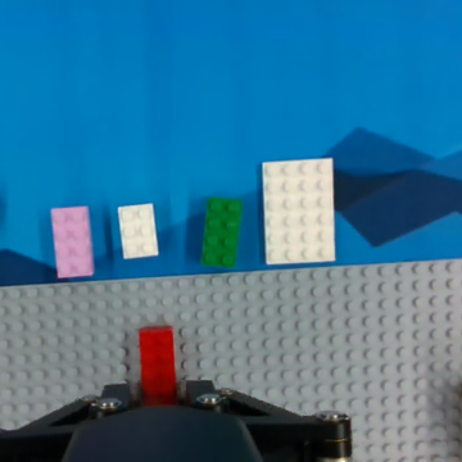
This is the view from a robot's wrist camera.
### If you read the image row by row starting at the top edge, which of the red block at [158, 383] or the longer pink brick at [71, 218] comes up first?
The longer pink brick

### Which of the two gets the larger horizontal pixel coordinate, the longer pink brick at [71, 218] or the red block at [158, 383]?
The red block

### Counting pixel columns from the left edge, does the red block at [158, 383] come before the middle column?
Yes

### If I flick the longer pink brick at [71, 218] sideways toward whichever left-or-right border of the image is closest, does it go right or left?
Left

